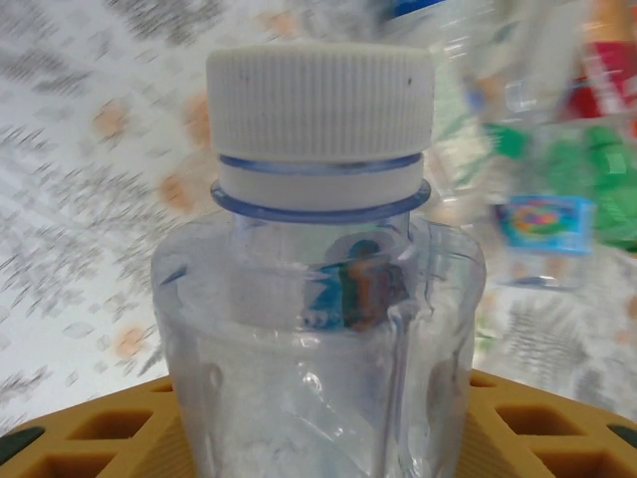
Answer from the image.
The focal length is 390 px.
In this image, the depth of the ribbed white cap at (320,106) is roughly 5.6 cm.
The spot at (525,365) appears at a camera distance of 36.3 cm.
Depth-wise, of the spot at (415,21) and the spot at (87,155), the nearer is the spot at (87,155).
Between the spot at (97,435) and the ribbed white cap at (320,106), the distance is 6.9 cm.
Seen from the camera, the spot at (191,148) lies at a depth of 20.1 cm.
